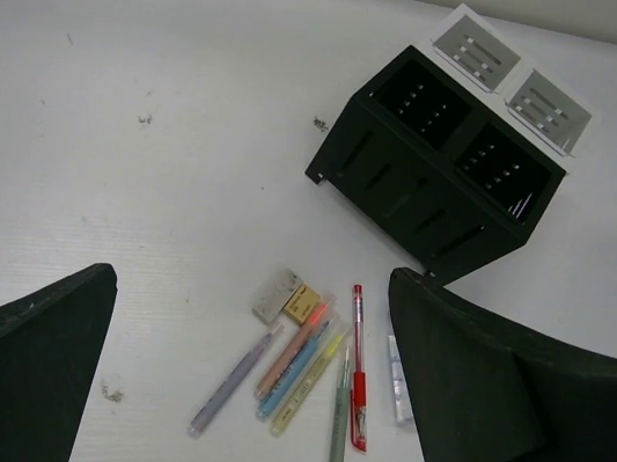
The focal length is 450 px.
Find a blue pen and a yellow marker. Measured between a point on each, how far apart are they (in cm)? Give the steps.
Blue pen: pixel (298, 365), depth ≈ 39.6 cm
Yellow marker: pixel (323, 359), depth ≈ 40.6 cm
Difference in the image plane ≈ 2.4 cm
Depth difference = 40.6 - 39.6 = 1.0 cm
Straight-line distance = sqrt(difference in the image plane^2 + depth difference^2) = sqrt(2.4^2 + 1.0^2) = 2.6 cm
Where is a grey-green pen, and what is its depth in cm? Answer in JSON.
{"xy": [344, 380], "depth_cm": 40.5}
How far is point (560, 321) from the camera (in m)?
0.489
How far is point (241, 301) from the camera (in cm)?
41.8
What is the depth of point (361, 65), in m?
0.585
